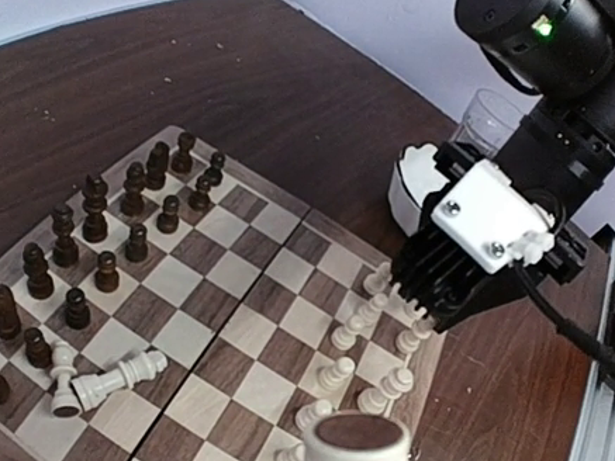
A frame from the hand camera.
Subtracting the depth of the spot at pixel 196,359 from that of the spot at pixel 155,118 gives 0.162 m.
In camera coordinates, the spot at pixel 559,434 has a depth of 0.353 m.
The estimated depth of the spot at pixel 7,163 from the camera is 0.337 m.
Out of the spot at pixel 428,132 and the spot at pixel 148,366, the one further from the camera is the spot at pixel 428,132.
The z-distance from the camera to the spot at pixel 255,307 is 0.308 m.
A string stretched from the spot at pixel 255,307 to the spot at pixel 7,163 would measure 0.240 m.
